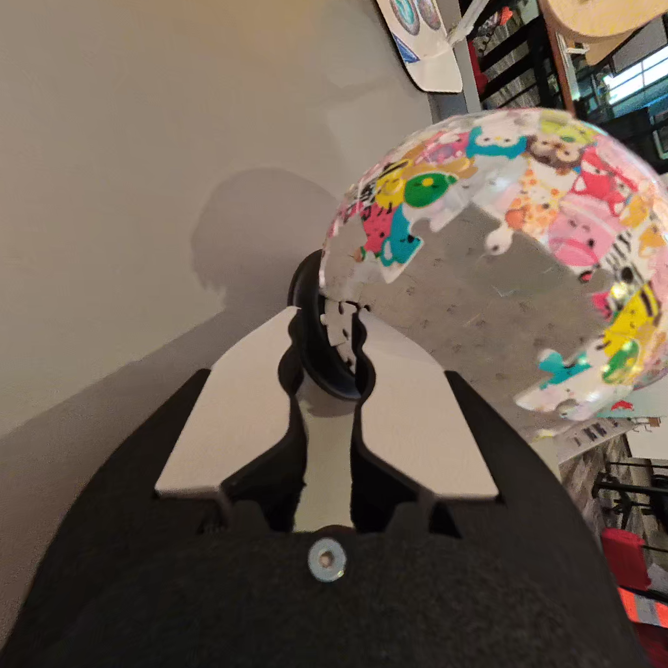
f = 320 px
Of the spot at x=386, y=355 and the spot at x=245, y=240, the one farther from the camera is the spot at x=245, y=240.
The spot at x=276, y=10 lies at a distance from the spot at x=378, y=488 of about 0.266 m.
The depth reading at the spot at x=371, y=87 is 0.259 m.
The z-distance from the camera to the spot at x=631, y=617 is 1.195 m.
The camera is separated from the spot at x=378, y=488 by 0.070 m.
